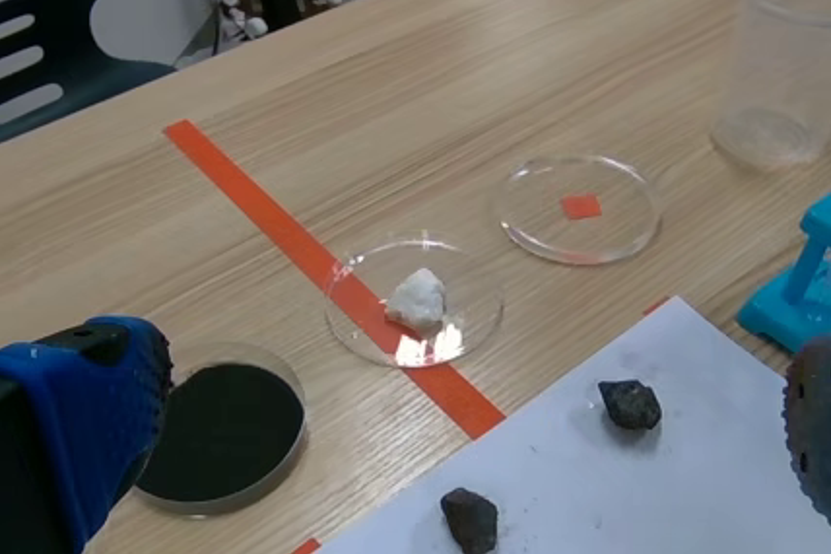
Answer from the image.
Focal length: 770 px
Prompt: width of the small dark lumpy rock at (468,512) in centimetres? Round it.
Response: Maybe 2 centimeters.

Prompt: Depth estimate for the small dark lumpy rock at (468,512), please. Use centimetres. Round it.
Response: Roughly 30 centimeters.

